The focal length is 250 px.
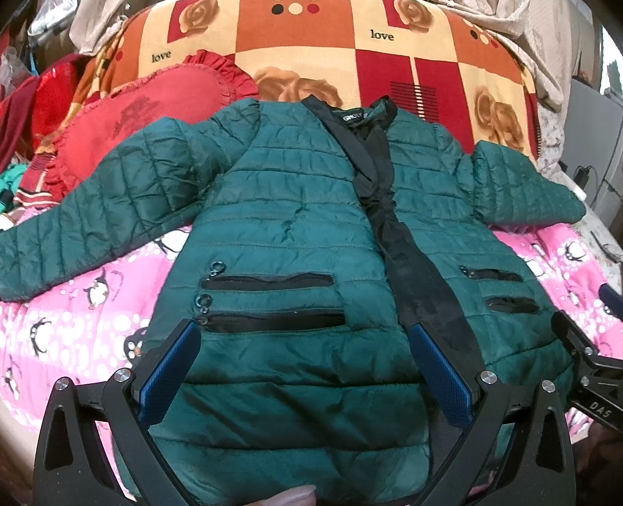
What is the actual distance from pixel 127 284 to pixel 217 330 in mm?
137

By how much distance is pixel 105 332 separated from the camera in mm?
166

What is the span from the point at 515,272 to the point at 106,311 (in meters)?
0.477

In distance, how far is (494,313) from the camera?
190 mm

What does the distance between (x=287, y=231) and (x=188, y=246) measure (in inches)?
4.08

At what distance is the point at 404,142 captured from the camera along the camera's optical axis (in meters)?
0.392

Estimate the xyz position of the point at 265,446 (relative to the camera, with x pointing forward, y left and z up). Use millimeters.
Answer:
(103, 24, -103)

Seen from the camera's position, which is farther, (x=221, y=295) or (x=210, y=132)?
(x=210, y=132)

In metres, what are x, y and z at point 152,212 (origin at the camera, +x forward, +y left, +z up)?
(0.257, 0.192, 0.050)

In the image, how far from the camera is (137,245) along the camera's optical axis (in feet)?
0.816

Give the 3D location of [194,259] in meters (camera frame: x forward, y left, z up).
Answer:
(0.215, 0.108, -0.006)

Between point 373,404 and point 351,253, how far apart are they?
0.141 metres

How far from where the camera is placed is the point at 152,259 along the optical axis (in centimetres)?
23.6

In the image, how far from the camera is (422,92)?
1.397 ft

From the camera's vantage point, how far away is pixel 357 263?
0.223m

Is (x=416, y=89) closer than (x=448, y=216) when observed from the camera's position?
No

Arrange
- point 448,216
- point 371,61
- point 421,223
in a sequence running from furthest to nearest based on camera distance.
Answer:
point 371,61 > point 448,216 > point 421,223

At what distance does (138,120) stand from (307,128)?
294mm

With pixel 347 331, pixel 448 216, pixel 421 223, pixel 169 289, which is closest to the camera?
pixel 347 331

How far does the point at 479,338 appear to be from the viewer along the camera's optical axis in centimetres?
16.7

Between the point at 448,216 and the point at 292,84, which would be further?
the point at 292,84

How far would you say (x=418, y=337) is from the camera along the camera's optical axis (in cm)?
10.2

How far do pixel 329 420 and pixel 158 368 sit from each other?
0.096 metres
